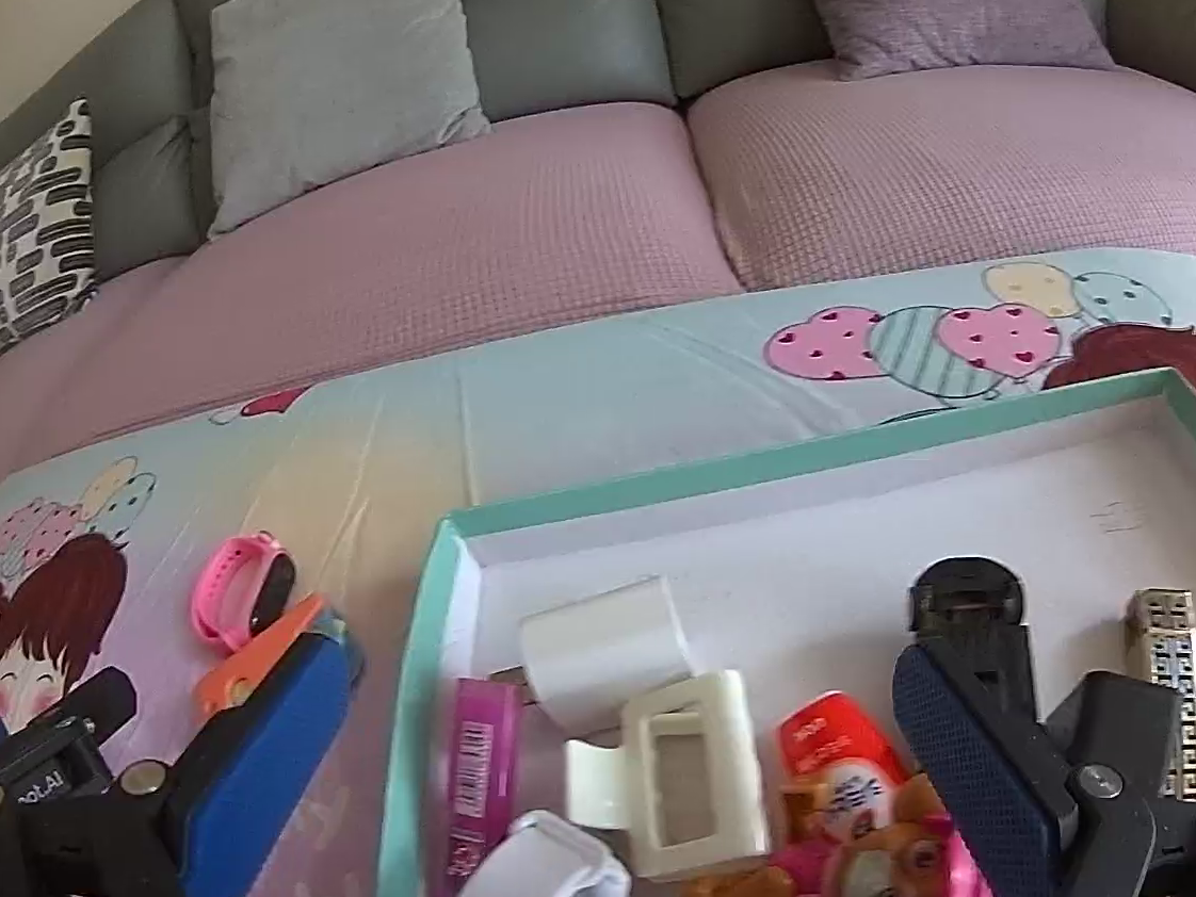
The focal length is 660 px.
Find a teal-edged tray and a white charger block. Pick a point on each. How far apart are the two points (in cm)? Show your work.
Teal-edged tray: at (434, 655), depth: about 19.9 cm
White charger block: at (604, 645), depth: about 16.1 cm
Gap across the image: about 5.8 cm
Depth gap = 19.9 - 16.1 = 3.8 cm
Distance = sqrt(gap across the image^2 + depth gap^2) = sqrt(5.8^2 + 3.8^2) = 6.9 cm
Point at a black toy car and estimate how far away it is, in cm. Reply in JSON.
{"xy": [972, 602], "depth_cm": 15.9}
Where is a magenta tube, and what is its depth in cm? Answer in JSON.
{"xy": [477, 772], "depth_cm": 15.5}
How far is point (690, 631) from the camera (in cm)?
20.2
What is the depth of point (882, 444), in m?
0.209
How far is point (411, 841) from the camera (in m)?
0.154
